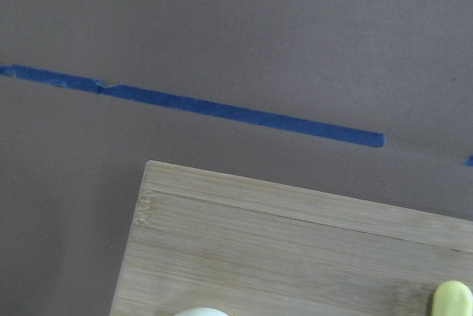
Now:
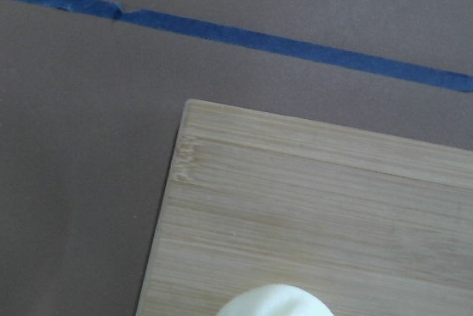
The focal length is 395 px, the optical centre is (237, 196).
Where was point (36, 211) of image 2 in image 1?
[40, 243]
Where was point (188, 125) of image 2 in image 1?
[147, 181]
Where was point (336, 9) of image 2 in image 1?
[271, 80]
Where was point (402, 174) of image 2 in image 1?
[309, 219]
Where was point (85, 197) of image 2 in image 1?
[75, 233]
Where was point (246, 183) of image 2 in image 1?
[189, 226]
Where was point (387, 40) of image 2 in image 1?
[312, 105]
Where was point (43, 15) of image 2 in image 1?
[45, 92]
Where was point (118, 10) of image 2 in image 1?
[100, 86]
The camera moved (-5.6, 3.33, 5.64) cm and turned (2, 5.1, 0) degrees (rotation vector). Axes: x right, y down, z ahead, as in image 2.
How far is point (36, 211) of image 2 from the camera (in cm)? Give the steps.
In image 1: (40, 243)
Lens distortion: small
With the camera's turn undone = (40, 243) rotated by (-2, -5.1, 0) degrees = (-7, 260)
Disparity in y = 260 - 211 = 49 px
Pixels from centre = 260 - 196 = 64 px
Depth = (focal length * move down - pixels from centre * move ahead) / disparity = (395 * 3.33 - 64 * 5.64) / 49 = (1315.35 - 360.96) / 49 = 954.39 / 49 = 19.5 cm
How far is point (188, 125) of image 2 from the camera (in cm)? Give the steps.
In image 1: (147, 181)
Lens distortion: small
With the camera's turn undone = (147, 181) rotated by (-2, -5.1, 0) degrees = (109, 195)
Disparity in x = 109 - 188 = -79 px
Pixels from centre = 109 - 237 = -128 px
Depth = (focal length * move right - pixels from centre * move ahead) / disparity = (395 * (-5.6) - (-128) * 5.64) / (-79) = (-2212 - (-721.92)) / (-79) = -1490.08 / (-79) = 18.9 cm
